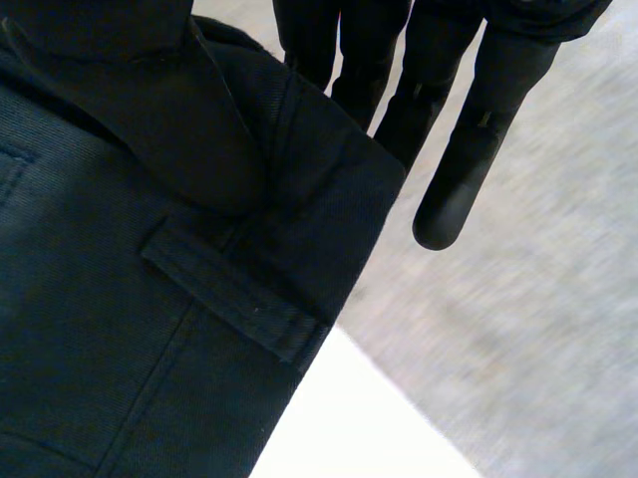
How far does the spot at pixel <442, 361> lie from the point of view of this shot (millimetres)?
597
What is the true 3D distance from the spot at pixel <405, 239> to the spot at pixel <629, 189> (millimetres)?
296
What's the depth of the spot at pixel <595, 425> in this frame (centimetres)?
53.3
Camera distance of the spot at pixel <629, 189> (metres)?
0.507
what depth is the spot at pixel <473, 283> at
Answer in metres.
0.578
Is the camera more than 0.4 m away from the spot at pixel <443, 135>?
Yes.
